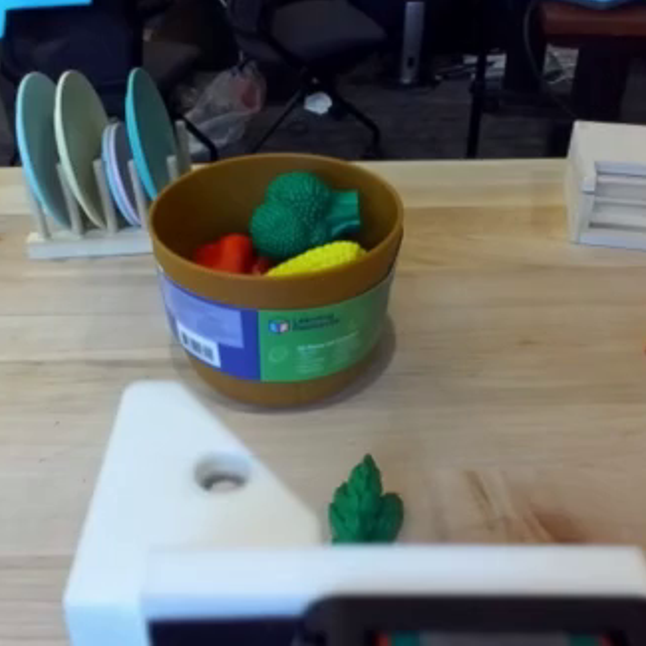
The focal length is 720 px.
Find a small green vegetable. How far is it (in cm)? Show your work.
Position in the image: (366, 513)
Edge pixels: (332, 500), (399, 498)
Apparent size = √((399 - 332)² + (500 - 498)²) = 67 px
Actual size ≈ 3.3 cm
Depth = focal length × actual size / apparent size = 720 × 3.3 / 67 = 35.5 cm
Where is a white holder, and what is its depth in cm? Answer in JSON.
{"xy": [82, 241], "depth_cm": 54.2}
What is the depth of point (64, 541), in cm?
34.5
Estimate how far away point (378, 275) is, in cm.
37.5
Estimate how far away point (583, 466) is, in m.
0.376
